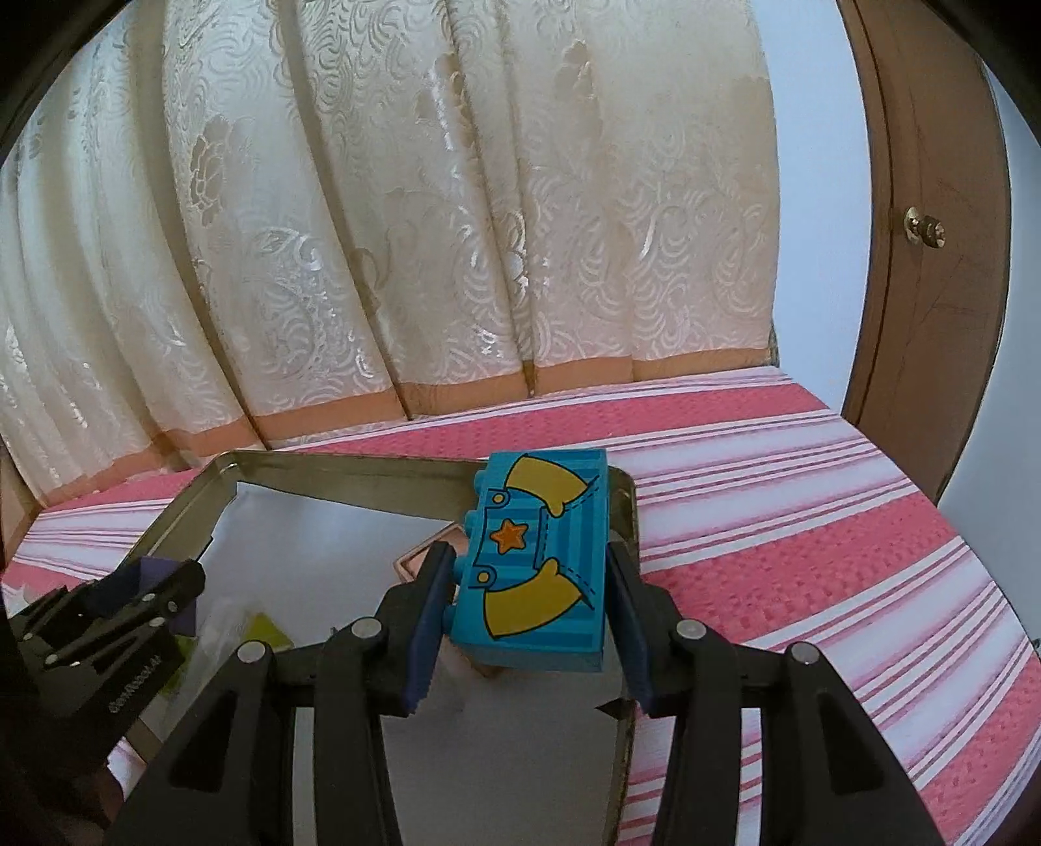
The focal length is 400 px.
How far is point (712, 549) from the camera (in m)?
0.195
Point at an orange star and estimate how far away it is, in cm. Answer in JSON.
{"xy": [507, 535], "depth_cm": 10.9}
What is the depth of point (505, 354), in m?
0.320
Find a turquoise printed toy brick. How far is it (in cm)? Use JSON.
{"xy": [529, 603], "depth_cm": 9.5}
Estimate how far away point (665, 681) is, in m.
0.064
